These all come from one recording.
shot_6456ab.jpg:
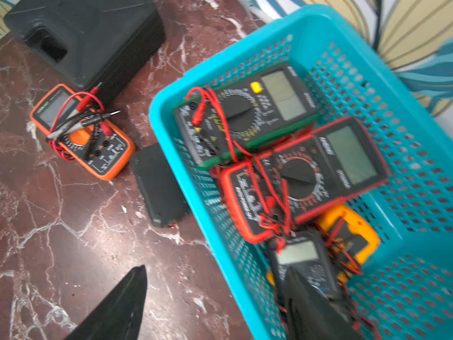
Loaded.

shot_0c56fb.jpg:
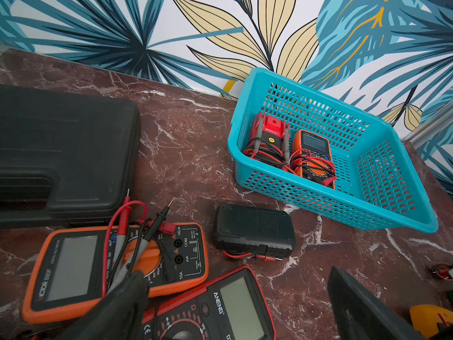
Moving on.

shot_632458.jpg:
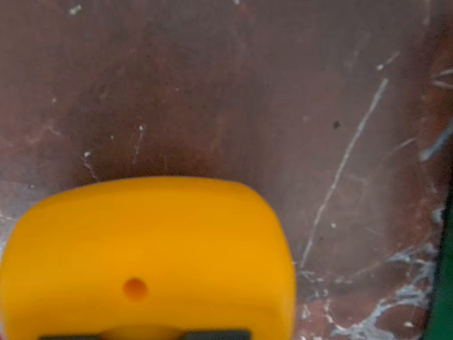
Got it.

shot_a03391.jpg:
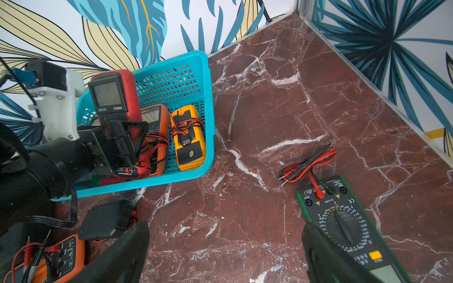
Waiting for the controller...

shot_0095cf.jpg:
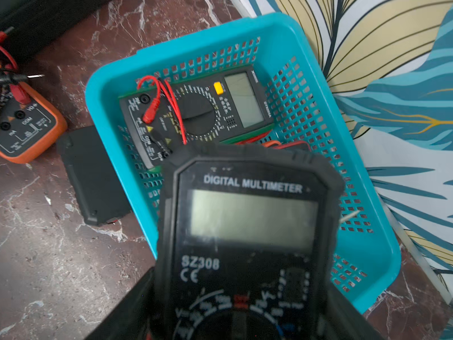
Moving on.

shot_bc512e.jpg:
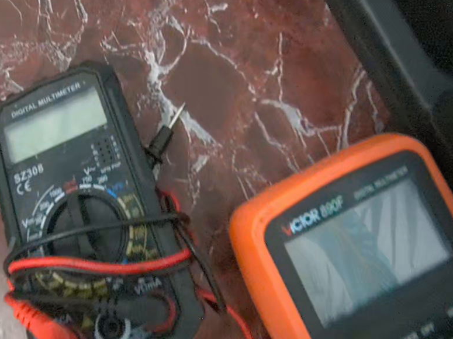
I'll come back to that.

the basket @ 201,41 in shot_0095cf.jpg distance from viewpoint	22 cm.
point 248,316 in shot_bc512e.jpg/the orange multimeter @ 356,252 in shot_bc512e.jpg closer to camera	The orange multimeter @ 356,252 in shot_bc512e.jpg.
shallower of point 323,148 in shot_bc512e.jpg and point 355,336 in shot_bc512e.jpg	Point 355,336 in shot_bc512e.jpg.
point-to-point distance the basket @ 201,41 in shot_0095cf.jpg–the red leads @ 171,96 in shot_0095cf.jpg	7 cm.
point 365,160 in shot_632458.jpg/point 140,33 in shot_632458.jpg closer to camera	Point 140,33 in shot_632458.jpg.
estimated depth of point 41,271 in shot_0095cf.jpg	26 cm.
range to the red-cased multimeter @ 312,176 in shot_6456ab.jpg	23 cm.
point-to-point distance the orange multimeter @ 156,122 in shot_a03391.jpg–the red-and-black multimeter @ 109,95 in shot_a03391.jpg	12 cm.
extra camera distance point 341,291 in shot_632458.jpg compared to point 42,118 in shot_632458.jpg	4 cm.
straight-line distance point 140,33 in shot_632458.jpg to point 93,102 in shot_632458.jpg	2 cm.
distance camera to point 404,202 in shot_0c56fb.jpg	33 cm.
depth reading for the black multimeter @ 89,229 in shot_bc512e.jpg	14 cm.
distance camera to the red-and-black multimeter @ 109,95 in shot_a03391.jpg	27 cm.
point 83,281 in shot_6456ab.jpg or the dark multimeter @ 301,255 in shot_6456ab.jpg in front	The dark multimeter @ 301,255 in shot_6456ab.jpg.
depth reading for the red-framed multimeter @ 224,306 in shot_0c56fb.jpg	22 cm.
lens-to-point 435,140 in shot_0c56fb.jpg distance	59 cm.
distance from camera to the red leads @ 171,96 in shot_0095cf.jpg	19 cm.
